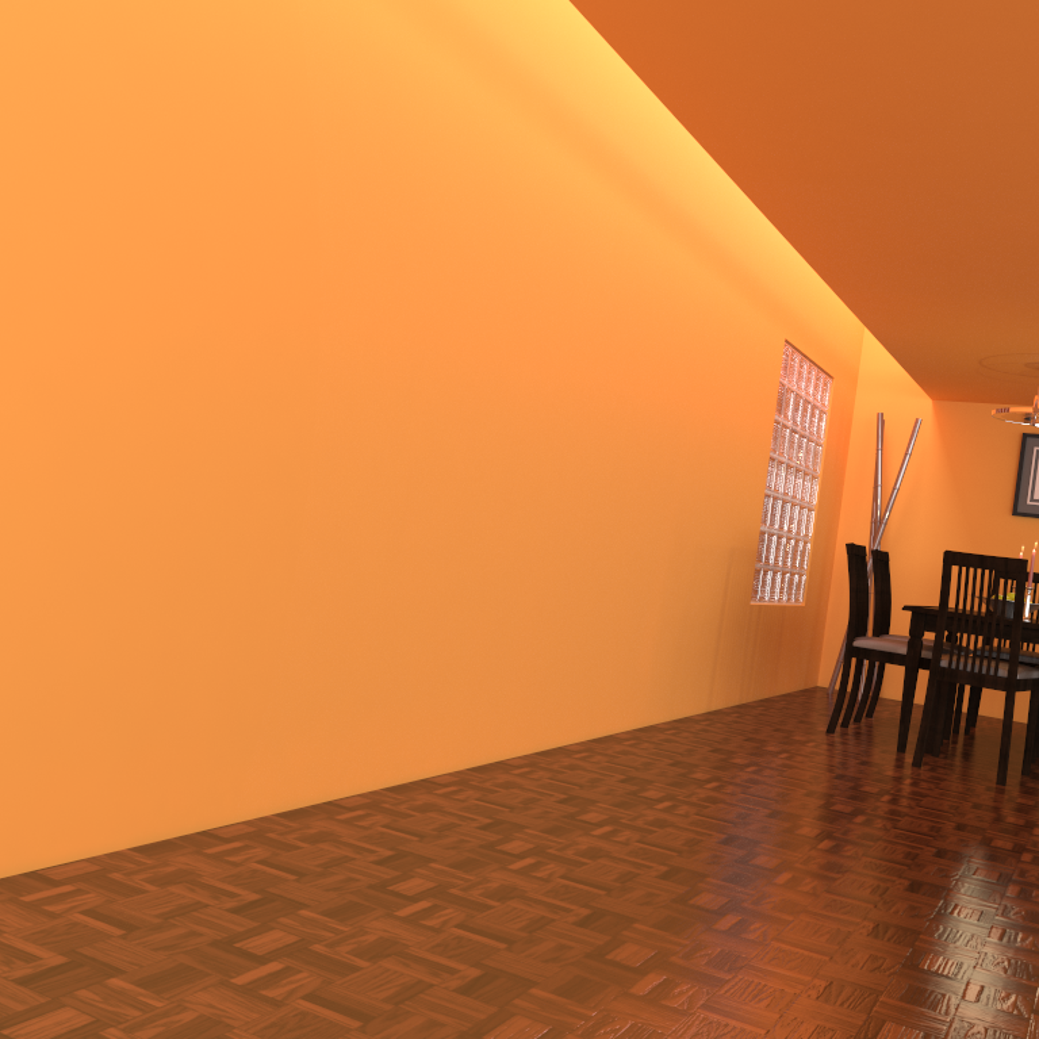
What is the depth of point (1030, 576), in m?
4.767
